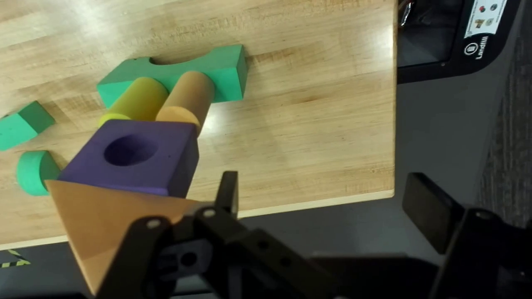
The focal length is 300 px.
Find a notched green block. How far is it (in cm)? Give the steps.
Location: (23, 125)
Opposite edges: (15, 112), (29, 139)
Size in pixels = sqrt((29 - 15)^2 + (139 - 112)^2) = 30 px
True size: about 3.9 cm
Distance = focal length * true size / size in pixels = 300 * 3.9 / 30 = 39.0 cm
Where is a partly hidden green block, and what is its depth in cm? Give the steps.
Location: (38, 168)
Opposite edges: (25, 191), (47, 151)
Size in pixels = sqrt((47 - 25)^2 + (191 - 151)^2) = 46 px
True size: about 6.8 cm
Distance = focal length * true size / size in pixels = 300 * 6.8 / 46 = 44.3 cm
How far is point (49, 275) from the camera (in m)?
2.525
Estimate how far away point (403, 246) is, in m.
2.224
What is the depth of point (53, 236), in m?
0.598
